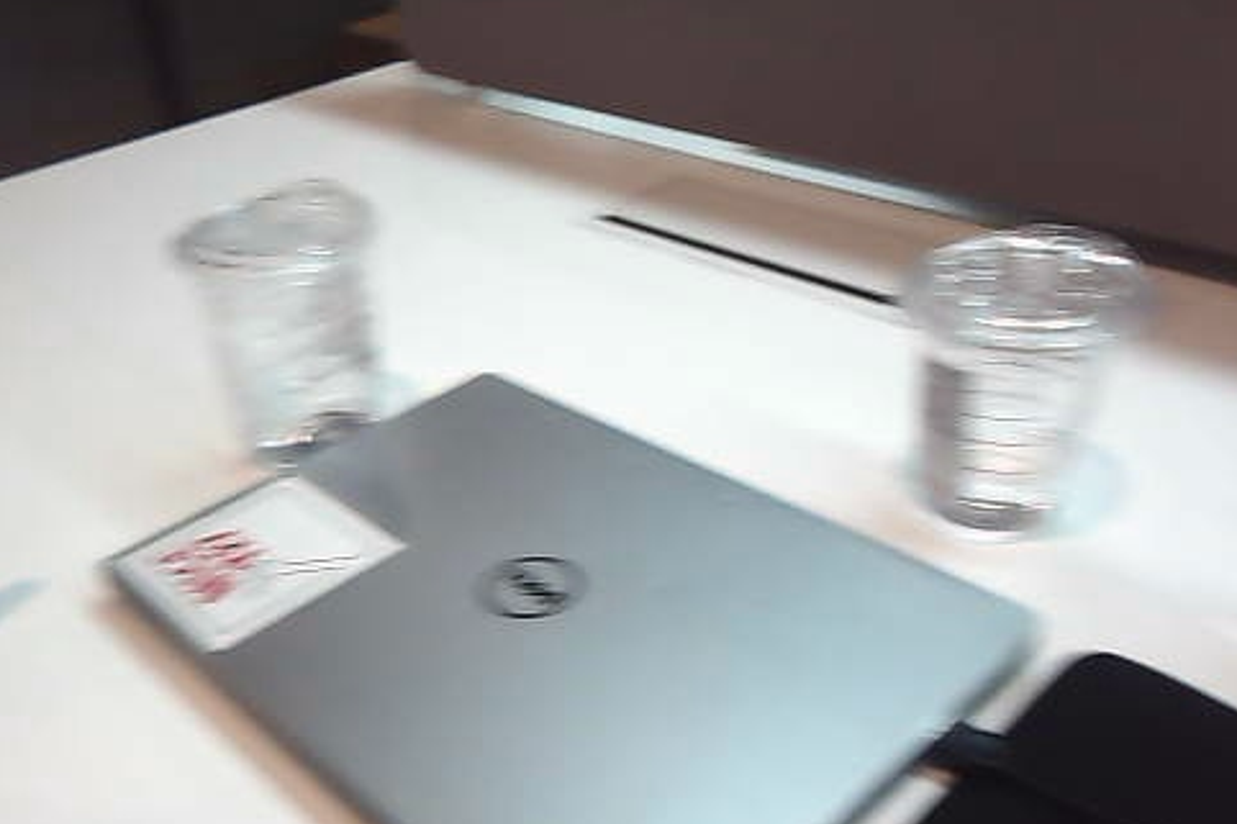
Q: If one were laid flat on top of the other, which could completely hide the other from above, the cup or the silver-grey Dell laptop? Format: JSON
A: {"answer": "the silver-grey Dell laptop"}
Q: If I drag the silver-grey Dell laptop straight away from the cup, which way does it move in the image, left or right? Format: JSON
A: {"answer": "left"}
Q: Is it a mistake to think the silver-grey Dell laptop is larger in real life than the cup? Format: JSON
A: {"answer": "no"}
Q: If this photo were mirrored side-to-side, on which side of centre would the cup be: left or right? Format: JSON
A: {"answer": "left"}
